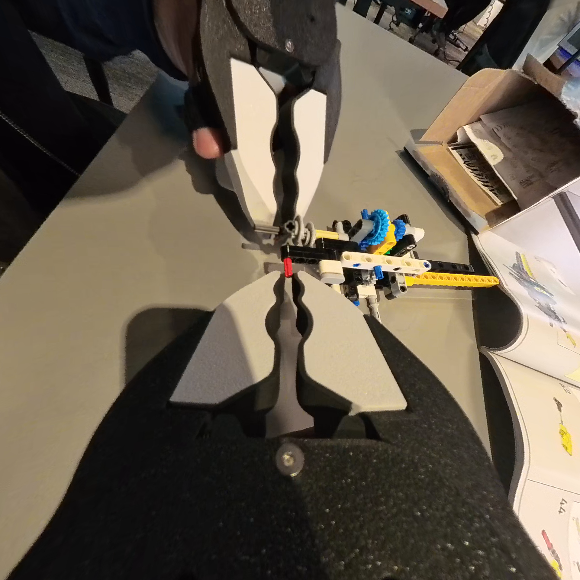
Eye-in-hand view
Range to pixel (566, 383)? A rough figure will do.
0.21 metres
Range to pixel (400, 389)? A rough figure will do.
0.07 metres
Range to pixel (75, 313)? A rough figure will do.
0.13 metres
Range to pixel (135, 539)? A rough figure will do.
0.04 metres
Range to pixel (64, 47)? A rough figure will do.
1.20 metres
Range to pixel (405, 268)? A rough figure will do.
0.17 metres
